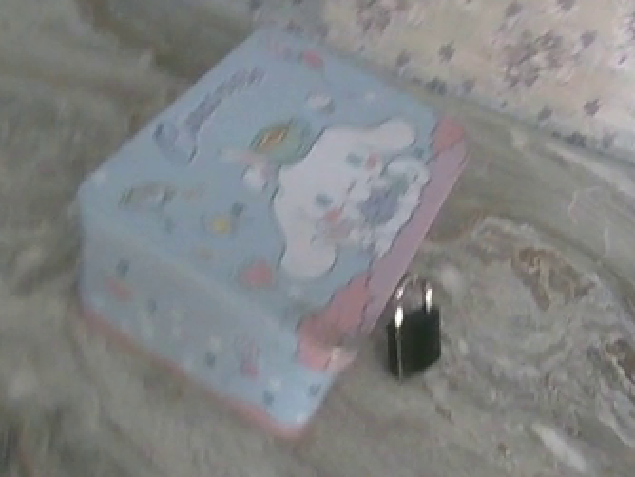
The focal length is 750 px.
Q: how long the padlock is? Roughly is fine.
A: 0.05 metres
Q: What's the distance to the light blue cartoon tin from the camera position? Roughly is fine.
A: 0.32 metres
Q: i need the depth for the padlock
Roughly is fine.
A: 0.37 metres
